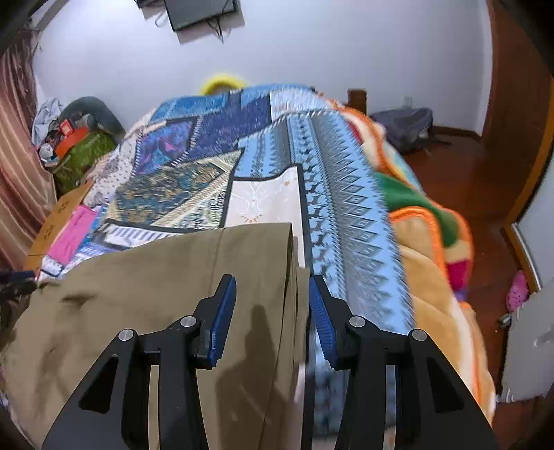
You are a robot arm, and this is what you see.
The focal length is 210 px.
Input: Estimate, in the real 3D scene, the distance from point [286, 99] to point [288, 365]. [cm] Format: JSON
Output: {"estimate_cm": 43.2}
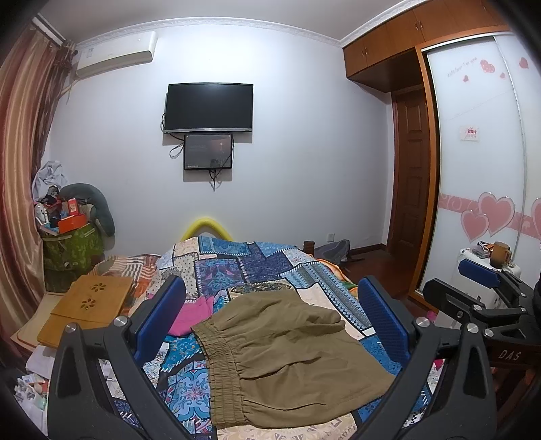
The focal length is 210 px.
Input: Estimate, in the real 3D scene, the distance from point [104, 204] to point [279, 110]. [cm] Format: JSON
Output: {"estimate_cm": 174.8}
